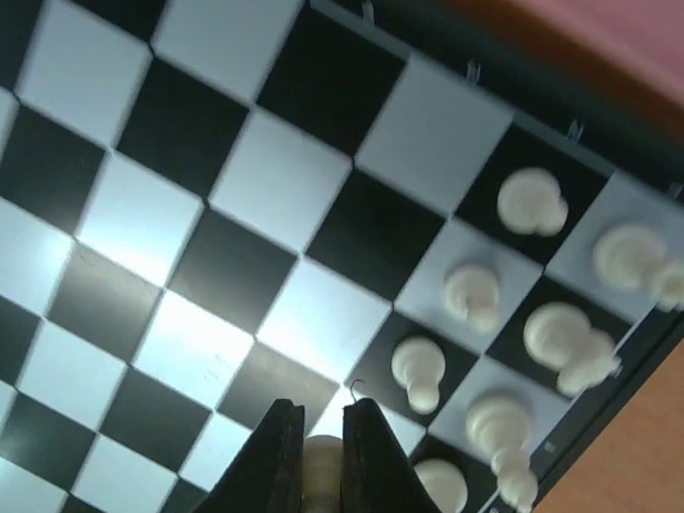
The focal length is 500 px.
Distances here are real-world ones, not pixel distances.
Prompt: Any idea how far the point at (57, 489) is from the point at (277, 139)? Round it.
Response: 6 inches

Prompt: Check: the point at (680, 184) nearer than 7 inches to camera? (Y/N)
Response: Y

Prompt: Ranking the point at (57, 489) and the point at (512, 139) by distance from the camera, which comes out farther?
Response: the point at (57, 489)

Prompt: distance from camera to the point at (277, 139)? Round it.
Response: 6 inches

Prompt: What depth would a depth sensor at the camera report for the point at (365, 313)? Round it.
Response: 6 inches

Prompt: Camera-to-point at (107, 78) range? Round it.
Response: 6 inches

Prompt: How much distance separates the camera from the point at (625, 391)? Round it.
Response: 6 inches

